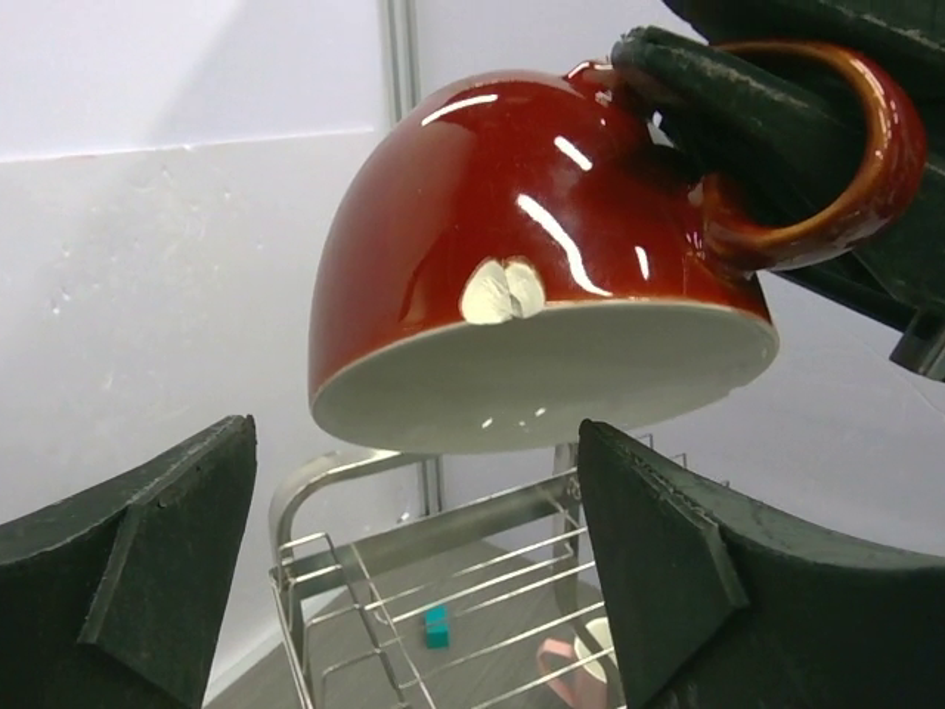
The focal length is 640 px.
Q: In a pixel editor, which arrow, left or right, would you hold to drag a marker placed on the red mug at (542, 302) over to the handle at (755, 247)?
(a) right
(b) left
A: a
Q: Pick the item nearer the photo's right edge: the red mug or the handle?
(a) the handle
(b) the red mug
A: a
